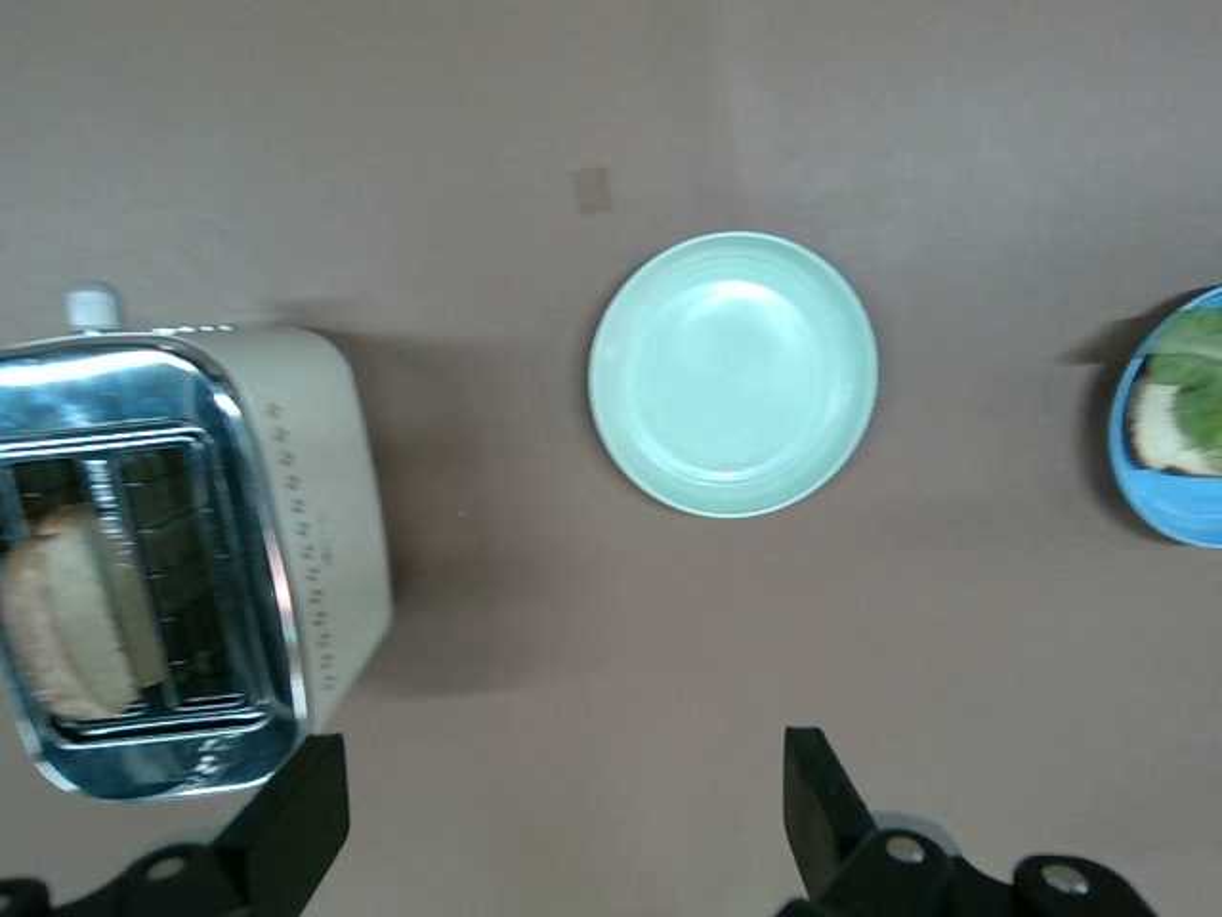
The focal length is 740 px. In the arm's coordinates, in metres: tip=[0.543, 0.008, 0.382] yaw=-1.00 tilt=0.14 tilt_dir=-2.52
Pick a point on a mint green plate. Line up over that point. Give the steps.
Mint green plate: at (736, 354)
Spot straight below the gripper: (598, 433)
Gap right in the picture: about 0.099 m
Gap up in the picture: about 0.056 m
Picture right, in the arm's axes = (cos(yaw), sin(yaw)) = (cos(-1.00), sin(-1.00)) = (0.540, -0.841)
Picture up, in the arm's axes = (-sin(yaw), cos(yaw)) = (0.841, 0.540)
Move = gap right * picture right + gap up * picture up = 0.099 * (0.540, -0.841) + 0.056 * (0.841, 0.540) = (0.101, -0.053) m
Goal = tip + move = (0.543, 0.008) + (0.101, -0.053) = (0.644, -0.045) m
Length of the move = sqrt(0.101^2 + (-0.053)^2) = 0.114 m
Lined up already (within 0.02 m)? 0.114 >= 0.02, so no
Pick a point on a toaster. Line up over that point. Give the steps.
Toaster: at (197, 581)
Spot straight below the gripper: (598, 433)
Gap right in the picture: about -0.220 m
Gap up in the picture: about -0.048 m
Picture right, in the arm's axes = (cos(yaw), sin(yaw)) = (cos(-1.00), sin(-1.00)) = (0.540, -0.841)
Picture up, in the arm's axes = (-sin(yaw), cos(yaw)) = (0.841, 0.540)
Move = gap right * picture right + gap up * picture up = -0.220 * (0.540, -0.841) + (-0.048) * (0.841, 0.540) = (-0.159, 0.159) m
Goal = tip + move = (0.543, 0.008) + (-0.159, 0.159) = (0.384, 0.167) m
Length of the move = sqrt((-0.159)^2 + 0.159^2) = 0.225 m
Lined up already (within 0.02 m)? 0.225 >= 0.02, so no
